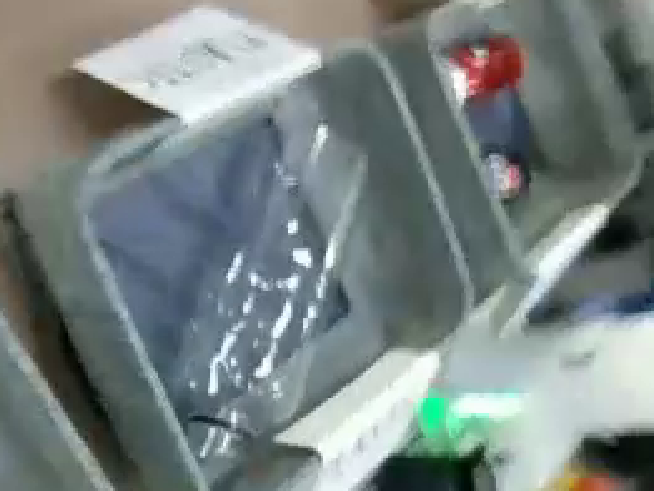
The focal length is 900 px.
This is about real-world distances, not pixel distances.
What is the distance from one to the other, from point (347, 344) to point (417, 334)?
62mm

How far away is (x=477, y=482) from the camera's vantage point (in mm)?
687

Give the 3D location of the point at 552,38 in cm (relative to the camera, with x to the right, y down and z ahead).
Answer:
(23.0, -21.2, 88.9)

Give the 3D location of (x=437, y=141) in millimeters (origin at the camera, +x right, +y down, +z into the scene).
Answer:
(87, -83, 707)

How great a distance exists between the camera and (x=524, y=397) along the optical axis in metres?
0.716

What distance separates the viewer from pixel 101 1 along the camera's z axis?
0.583 meters

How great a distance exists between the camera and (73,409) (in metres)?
0.508

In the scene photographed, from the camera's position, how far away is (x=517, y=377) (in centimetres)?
72.7

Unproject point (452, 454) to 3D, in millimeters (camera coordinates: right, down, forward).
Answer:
(101, 161, 693)

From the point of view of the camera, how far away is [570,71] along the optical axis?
89.4 centimetres

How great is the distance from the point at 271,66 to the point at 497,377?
335 millimetres

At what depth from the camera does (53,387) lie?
0.501 m

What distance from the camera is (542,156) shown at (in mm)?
928

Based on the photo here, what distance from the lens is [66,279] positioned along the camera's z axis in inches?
18.43
